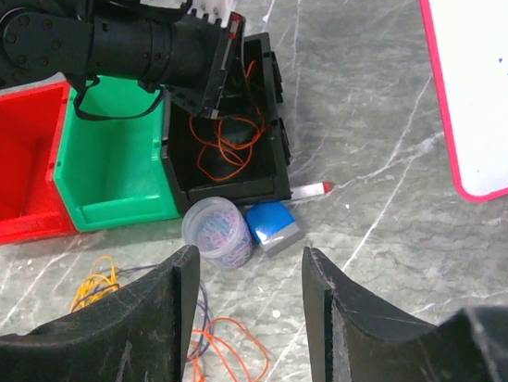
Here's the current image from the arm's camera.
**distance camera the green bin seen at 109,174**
50.2 cm

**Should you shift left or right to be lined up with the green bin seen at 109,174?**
Left

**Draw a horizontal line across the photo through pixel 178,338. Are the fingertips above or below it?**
Above

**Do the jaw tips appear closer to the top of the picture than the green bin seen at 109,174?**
No

